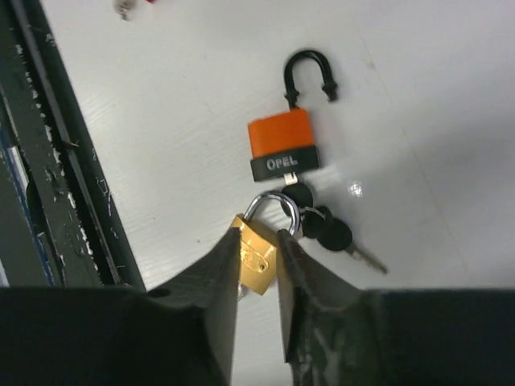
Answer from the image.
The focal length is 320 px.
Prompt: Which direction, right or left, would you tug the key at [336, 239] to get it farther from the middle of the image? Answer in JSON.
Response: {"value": "right"}

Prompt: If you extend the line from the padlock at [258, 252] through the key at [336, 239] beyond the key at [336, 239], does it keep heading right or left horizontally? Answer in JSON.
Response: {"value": "right"}

